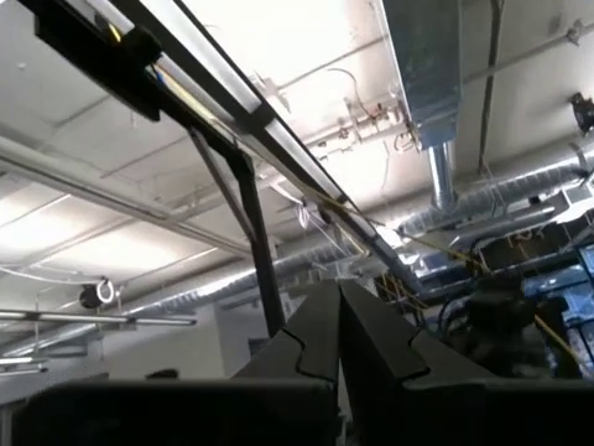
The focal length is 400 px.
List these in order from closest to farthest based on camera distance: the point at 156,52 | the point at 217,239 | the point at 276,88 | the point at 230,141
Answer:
the point at 156,52 < the point at 230,141 < the point at 276,88 < the point at 217,239

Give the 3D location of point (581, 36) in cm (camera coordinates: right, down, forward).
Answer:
(218.1, -142.9, 302.1)

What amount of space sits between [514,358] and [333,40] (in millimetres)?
2425

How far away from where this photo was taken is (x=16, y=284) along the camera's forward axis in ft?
14.397

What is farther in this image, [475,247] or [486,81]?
[475,247]

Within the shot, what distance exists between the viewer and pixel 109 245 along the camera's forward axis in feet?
13.979

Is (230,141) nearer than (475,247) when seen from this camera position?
Yes

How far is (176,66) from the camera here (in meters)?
1.341

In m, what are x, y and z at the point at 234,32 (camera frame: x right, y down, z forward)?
(-0.355, -1.080, 2.289)

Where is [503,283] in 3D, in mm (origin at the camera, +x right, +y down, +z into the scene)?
(290, 85, 557)

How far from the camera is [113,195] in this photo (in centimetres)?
324.9

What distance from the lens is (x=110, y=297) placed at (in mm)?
5215

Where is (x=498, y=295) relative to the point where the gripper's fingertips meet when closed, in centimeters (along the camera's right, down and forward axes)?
(25.3, 7.6, 41.4)

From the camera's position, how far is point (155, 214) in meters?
3.659

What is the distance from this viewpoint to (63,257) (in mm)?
4238

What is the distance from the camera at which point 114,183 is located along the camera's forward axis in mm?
3312

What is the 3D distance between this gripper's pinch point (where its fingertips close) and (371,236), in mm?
3715

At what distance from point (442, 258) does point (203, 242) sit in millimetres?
3346

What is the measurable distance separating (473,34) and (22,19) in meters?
2.714

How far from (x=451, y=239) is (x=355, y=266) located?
1367 mm

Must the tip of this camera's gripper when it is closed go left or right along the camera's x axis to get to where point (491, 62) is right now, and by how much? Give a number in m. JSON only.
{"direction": "right", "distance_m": 1.512}

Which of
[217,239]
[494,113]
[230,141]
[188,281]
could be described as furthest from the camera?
[188,281]

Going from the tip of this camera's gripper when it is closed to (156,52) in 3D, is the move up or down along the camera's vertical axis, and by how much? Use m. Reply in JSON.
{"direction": "up", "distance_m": 0.304}

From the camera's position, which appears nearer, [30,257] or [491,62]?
[491,62]

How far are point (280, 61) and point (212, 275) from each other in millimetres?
3369

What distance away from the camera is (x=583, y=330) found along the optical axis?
5.426 m

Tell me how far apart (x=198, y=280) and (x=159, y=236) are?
1177mm
